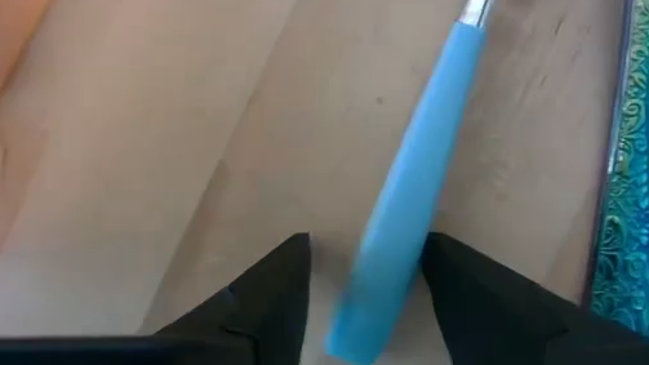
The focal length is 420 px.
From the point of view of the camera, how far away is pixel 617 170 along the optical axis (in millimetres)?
94

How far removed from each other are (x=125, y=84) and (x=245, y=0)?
0.116 ft

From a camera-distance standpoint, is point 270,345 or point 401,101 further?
point 401,101

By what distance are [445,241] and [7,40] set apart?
0.116 metres

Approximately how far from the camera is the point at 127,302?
0.344 ft

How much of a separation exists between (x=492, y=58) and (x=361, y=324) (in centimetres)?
6.7

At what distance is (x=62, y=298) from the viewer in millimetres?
106

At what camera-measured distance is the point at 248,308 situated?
0.066m

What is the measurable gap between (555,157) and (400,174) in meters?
0.037

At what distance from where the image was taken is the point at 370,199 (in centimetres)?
9.9

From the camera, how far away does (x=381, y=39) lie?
96mm

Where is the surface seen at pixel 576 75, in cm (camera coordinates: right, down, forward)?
(5.8, -2.5, 9.4)

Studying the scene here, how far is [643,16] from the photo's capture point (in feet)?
0.298

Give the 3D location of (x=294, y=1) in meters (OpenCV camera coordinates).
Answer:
(-0.007, -0.042, 0.097)

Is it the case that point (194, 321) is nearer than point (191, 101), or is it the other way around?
point (194, 321)

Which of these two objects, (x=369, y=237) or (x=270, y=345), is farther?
(x=369, y=237)

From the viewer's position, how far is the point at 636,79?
92mm

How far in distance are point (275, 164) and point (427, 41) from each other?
46 mm

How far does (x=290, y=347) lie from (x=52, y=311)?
0.220 feet

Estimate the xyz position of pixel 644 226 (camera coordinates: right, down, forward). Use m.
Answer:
(0.073, 0.010, 0.093)

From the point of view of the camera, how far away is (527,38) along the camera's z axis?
9.4cm
